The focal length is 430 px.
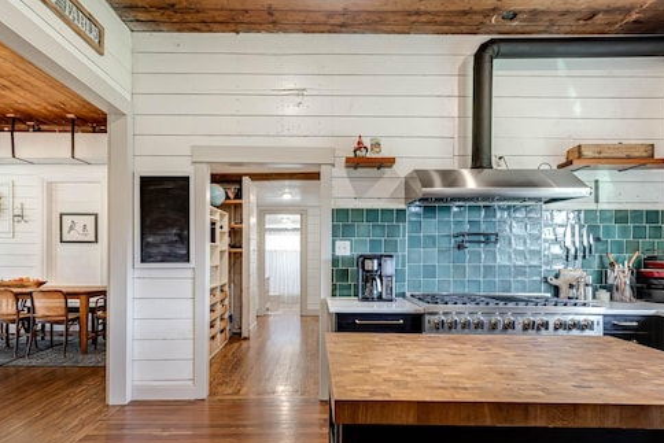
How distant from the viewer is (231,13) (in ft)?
10.6

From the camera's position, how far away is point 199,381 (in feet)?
11.1

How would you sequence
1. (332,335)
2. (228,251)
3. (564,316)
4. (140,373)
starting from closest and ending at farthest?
(332,335) < (564,316) < (140,373) < (228,251)

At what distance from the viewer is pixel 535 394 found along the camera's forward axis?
1026 mm

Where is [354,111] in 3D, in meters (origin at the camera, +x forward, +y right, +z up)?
(3.58, 0.18, 0.89)

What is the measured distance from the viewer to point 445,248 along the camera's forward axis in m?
3.52

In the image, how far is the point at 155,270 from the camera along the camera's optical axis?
3426mm

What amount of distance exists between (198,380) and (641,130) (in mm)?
4094

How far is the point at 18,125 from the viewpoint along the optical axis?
224 inches

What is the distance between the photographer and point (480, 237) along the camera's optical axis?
11.5 feet

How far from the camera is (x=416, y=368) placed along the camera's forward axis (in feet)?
4.12

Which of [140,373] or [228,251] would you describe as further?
[228,251]

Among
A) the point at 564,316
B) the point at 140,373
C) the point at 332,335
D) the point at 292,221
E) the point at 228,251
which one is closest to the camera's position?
the point at 332,335

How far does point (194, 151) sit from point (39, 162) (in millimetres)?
3848

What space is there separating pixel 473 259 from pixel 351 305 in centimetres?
114

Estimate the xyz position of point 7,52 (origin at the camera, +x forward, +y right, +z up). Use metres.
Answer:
(3.54, -2.66, 1.38)

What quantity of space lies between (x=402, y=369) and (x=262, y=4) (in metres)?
2.81

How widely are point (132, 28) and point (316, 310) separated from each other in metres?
5.96

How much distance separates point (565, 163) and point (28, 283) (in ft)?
20.1

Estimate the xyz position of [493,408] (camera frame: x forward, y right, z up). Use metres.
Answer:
(0.97, 0.37, -0.43)

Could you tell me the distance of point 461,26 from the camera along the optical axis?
347 cm

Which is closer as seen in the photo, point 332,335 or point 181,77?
point 332,335
